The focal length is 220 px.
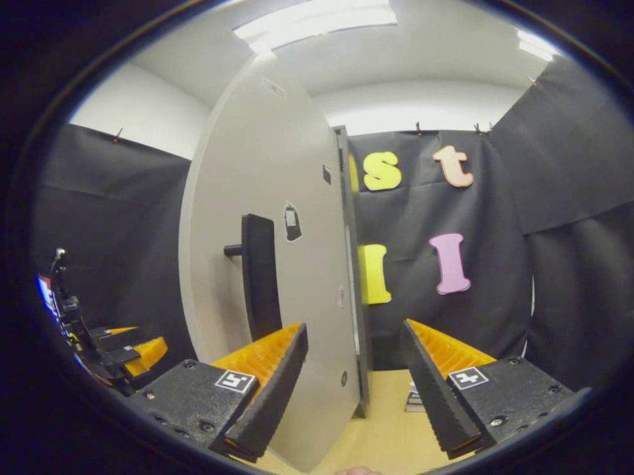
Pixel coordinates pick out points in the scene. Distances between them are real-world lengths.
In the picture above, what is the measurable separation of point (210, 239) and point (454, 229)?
89.2cm

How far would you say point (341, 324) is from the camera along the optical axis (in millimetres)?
339

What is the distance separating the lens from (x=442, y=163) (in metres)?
0.825

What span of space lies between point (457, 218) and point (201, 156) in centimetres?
92.0

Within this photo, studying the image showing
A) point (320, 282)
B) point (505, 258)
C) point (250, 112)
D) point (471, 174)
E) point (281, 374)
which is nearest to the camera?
point (281, 374)

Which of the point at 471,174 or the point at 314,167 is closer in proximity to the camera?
the point at 314,167

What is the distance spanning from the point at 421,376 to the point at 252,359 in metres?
0.093

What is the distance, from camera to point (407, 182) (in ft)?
2.959

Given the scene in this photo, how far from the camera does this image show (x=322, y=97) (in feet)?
4.239

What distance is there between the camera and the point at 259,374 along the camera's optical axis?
0.083 m

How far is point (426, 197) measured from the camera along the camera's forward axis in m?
0.838

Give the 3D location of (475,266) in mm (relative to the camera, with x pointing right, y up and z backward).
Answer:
(646, -133, -675)

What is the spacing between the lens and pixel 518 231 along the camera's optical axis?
58.1cm

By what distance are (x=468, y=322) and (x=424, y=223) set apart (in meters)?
0.539

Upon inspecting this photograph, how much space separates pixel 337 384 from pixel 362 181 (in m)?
0.938

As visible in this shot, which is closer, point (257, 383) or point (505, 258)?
point (257, 383)

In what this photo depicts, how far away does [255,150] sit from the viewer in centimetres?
20.6

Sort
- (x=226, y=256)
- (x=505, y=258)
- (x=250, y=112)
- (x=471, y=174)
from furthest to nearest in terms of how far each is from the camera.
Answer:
(x=471, y=174) → (x=505, y=258) → (x=250, y=112) → (x=226, y=256)

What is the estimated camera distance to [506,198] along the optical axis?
0.628m

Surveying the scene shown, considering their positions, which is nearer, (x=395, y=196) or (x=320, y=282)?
(x=320, y=282)

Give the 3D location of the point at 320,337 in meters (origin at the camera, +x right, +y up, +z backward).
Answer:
(0.001, -0.160, -0.266)

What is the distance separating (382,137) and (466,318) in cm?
111.4

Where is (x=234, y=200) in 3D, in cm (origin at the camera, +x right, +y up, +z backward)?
(-7.4, 3.7, -17.3)
